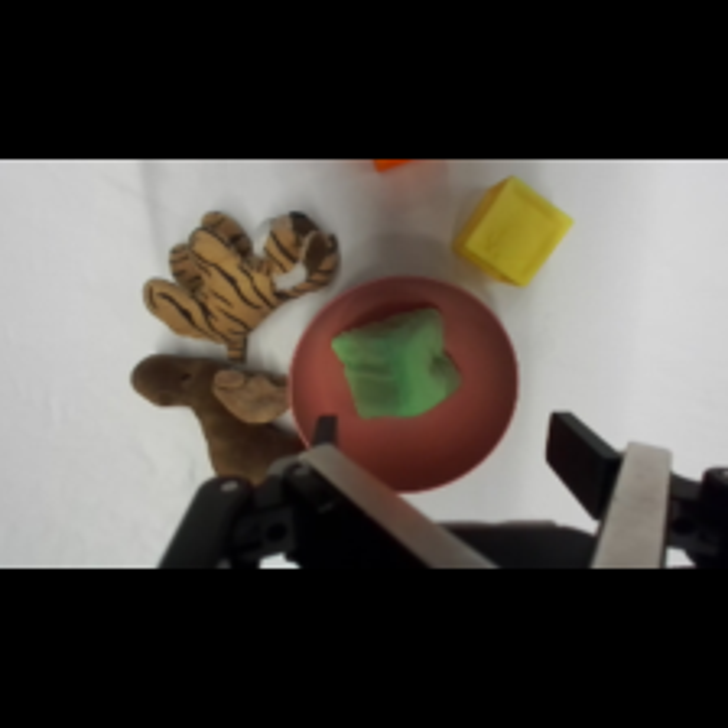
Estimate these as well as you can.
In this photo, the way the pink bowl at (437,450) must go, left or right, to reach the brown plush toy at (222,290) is left.
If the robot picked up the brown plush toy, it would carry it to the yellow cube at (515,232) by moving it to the right in the frame.
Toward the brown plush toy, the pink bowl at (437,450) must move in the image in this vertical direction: up.
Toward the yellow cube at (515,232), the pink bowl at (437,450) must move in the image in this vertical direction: up.
